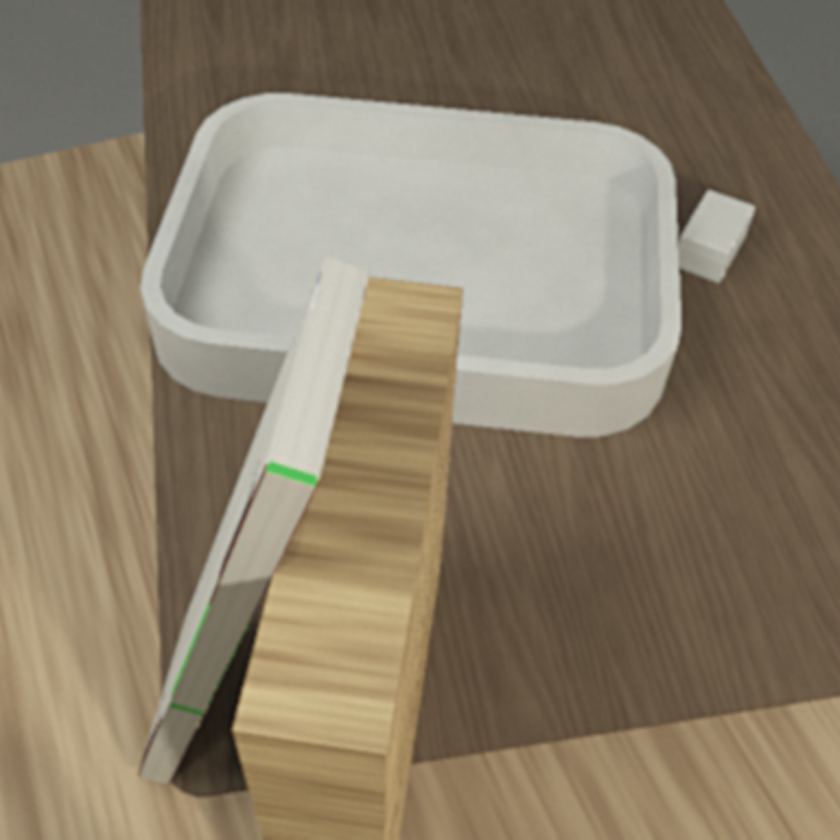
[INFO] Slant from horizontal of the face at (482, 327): 0 degrees
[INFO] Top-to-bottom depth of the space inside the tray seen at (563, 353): 2.7 cm
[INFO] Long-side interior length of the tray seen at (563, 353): 21.6 cm
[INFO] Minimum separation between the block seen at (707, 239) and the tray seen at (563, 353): 0.6 cm
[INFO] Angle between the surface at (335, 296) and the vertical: 73 degrees
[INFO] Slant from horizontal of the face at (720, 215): 0 degrees
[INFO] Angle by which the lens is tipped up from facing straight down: 38 degrees
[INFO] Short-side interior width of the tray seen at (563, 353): 15.6 cm
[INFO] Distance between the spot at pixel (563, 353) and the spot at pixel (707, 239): 9.6 cm
